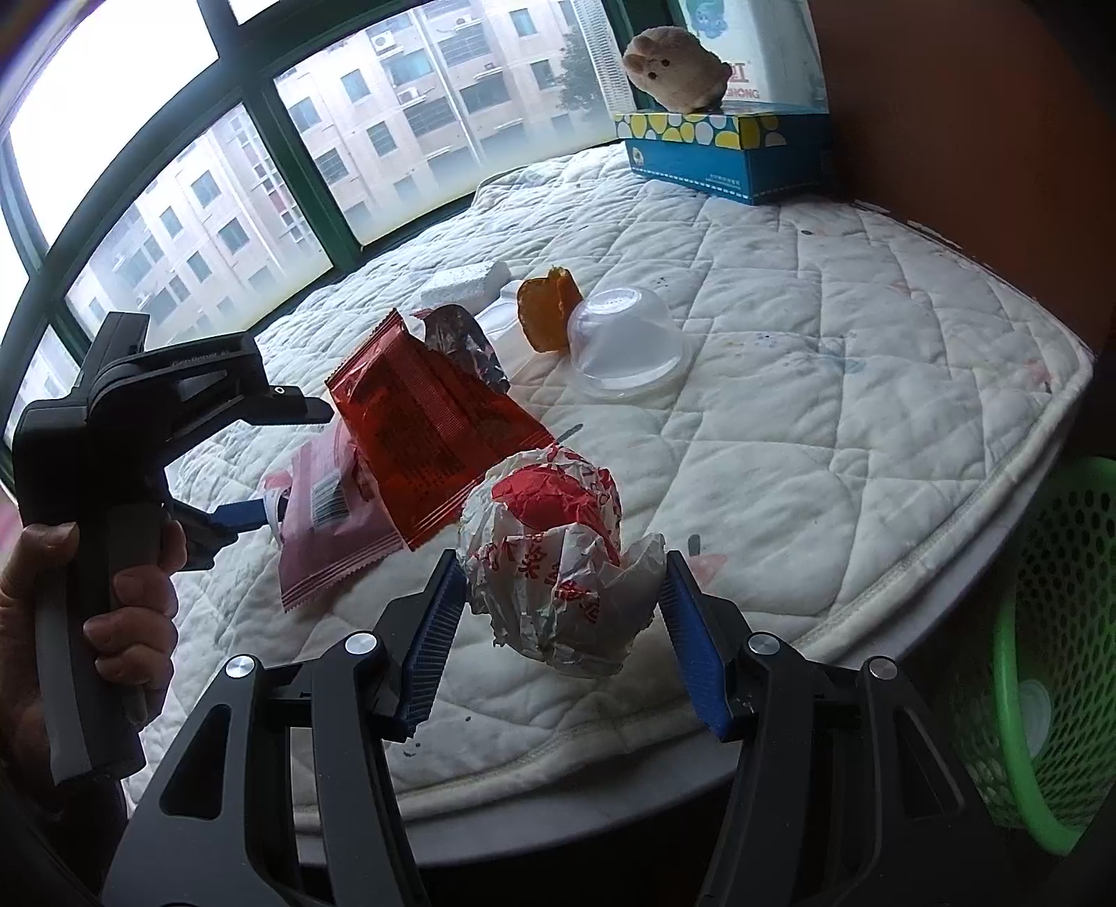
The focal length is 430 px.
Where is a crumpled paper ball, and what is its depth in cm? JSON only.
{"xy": [559, 559], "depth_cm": 9.8}
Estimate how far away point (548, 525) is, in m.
0.10
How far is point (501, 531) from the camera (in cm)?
10.3
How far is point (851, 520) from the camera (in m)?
0.13
